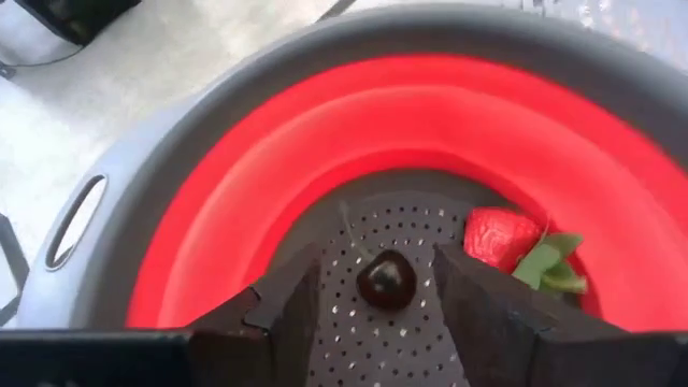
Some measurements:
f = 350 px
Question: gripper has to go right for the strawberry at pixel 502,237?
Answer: Yes.

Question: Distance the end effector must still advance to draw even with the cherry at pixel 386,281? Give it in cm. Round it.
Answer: Roughly 3 centimetres.

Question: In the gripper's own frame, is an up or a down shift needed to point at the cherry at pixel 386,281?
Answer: Down.

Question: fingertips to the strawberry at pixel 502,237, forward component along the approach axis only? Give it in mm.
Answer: Roughly 24 millimetres.

